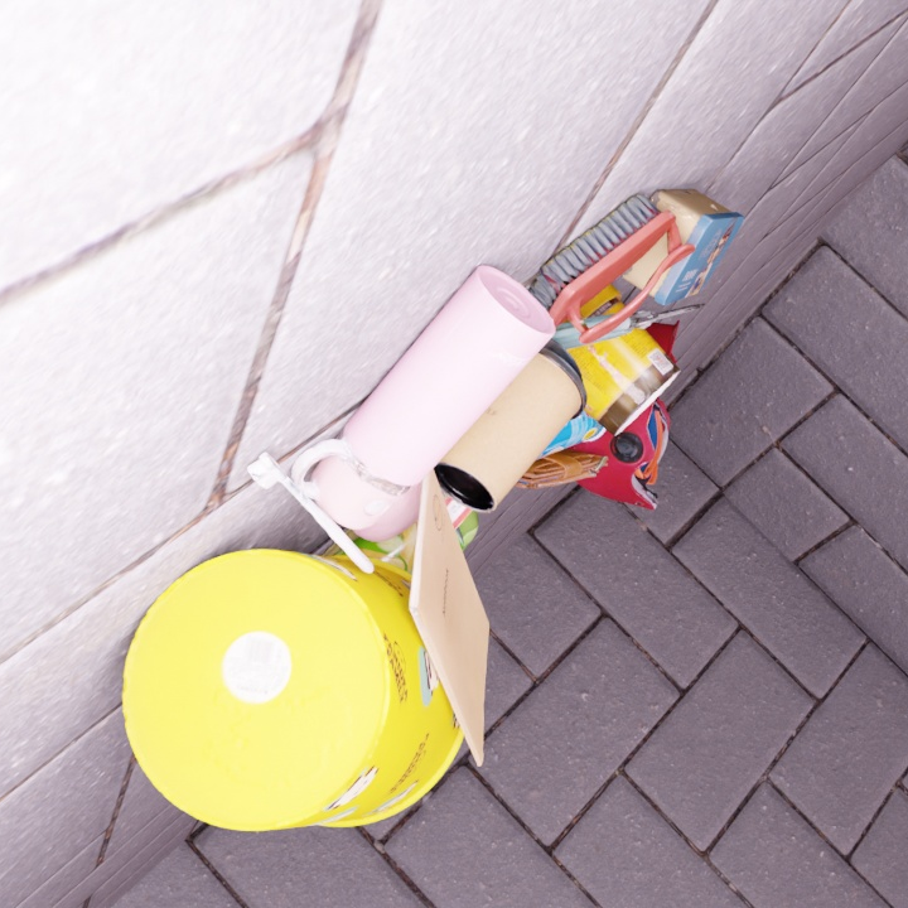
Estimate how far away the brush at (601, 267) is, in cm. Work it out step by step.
Edge pixels: (551, 319), (675, 219)
True size across the view ≈ 12.5 cm
Size in pixels = √((675 - 551)² + (319 - 219)²) = 159 px
Focal length ≈ 1160 px
Depth = focal length · true size / size in pixels = 1160 · 12.5 / 159 = 91.2 cm
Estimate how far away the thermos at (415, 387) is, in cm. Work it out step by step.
Edge pixels: (534, 297), (330, 517)
True size across the view ≈ 19.8 cm
Size in pixels = √((534 - 330)² + (517 - 297)²) = 300 px
Depth = focal length · true size / size in pixels = 1160 · 19.8 / 300 = 76.6 cm
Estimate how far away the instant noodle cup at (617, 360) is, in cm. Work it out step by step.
Edge pixels: (568, 324), (643, 413)
True size across the view ≈ 11.5 cm
Size in pixels = √((643 - 568)² + (413 - 324)²) = 116 px
Depth = focal length · true size / size in pixels = 1160 · 11.5 / 116 = 115.0 cm
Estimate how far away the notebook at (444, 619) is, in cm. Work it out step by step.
Edge pixels: (431, 474), (481, 764)
True size across the view ≈ 23.6 cm
Size in pixels = √((481 - 431)² + (764 - 474)²) = 294 px
Depth = focal length · true size / size in pixels = 1160 · 23.6 / 294 = 93.1 cm
